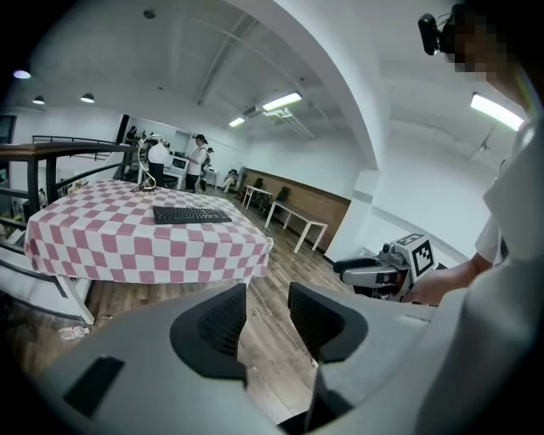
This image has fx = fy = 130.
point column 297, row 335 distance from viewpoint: 95 centimetres
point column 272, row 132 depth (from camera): 496 centimetres
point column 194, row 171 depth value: 257 centimetres
